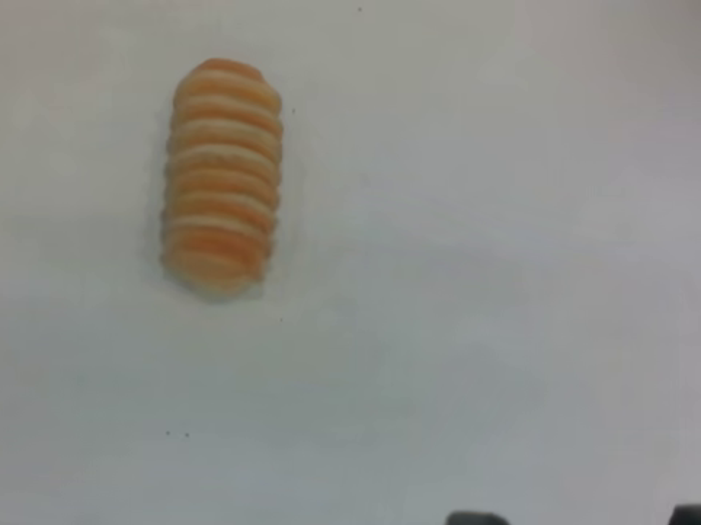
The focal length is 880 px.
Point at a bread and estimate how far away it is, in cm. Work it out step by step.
Pixel: (223, 175)
Edge pixels: (166, 174), (279, 181)
Apparent span = sqrt((279 - 166)^2 + (181 - 174)^2) = 113 px
Actual span ≈ 6.1 cm
Distance from the camera = focal length * actual span / apparent span = 880 * 6.1 / 113 = 47.5 cm
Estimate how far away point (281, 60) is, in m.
0.558
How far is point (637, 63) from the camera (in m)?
0.567
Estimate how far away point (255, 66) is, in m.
0.556
